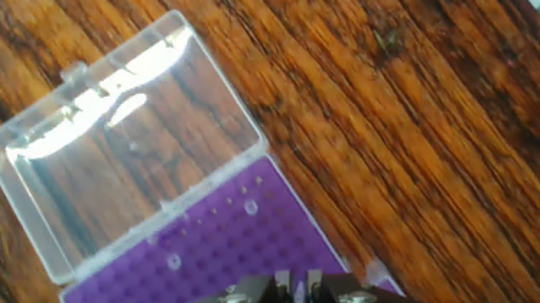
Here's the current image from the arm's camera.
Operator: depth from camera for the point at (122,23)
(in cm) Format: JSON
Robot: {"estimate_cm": 36.5}
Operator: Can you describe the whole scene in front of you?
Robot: A small hinged case lies open on a brown surface with dark wood grain, its clear lid reflecting bright light. The other half holds a purple panel with rows of dark dots and a few small pale bits on it. The dark tips of my gripper show at the bottom edge of the view.
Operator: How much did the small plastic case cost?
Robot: I can't tell from the photo.
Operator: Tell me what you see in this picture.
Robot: I see an open plastic case with a clear lid and a purple, dotted inside, lying on a brown wood-grain surface.
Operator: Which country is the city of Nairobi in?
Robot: Nairobi is in Kenya.
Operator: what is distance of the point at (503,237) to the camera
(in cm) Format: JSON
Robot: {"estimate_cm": 35.4}
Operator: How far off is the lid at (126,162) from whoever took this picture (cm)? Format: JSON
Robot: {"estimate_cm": 36.6}
